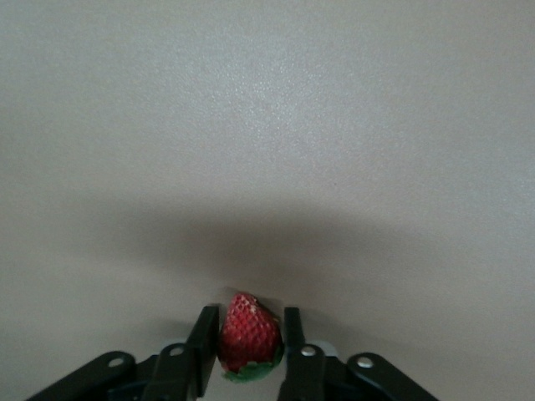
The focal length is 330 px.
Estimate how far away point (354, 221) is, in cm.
15.1
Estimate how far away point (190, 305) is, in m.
0.156
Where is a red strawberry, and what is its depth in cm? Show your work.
Pixel: (249, 351)
Edges: (250, 294), (250, 379)
Size in pixels = 379 − 294 = 85 px
True size ≈ 3.5 cm
Depth = focal length × true size / size in pixels = 330 × 3.5 / 85 = 13.6 cm
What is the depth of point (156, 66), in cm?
14.4
